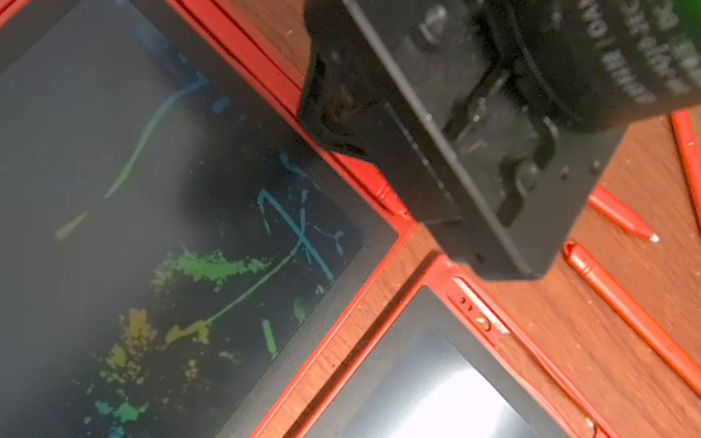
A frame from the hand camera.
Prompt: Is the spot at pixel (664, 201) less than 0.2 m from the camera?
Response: no

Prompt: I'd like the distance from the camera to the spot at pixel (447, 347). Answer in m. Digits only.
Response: 0.207

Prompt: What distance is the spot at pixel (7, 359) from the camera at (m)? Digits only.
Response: 0.168

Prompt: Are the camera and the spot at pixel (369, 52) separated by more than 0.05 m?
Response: yes

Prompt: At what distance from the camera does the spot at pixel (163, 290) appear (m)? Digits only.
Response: 0.183

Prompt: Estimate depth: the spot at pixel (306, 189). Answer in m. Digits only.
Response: 0.201

